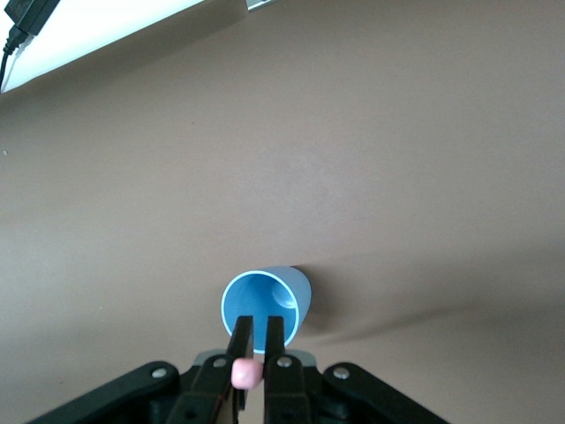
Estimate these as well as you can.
[INFO] camera depth of pixel (361, 313): 396 millimeters
[INFO] the chopstick at (245, 374) z-depth: 113 millimeters
[INFO] depth at pixel (133, 60): 494 millimeters
[INFO] pixel (206, 21) depth: 458 millimeters
[INFO] pixel (350, 201) vs pixel (91, 32) nearer: Pixel (350, 201)
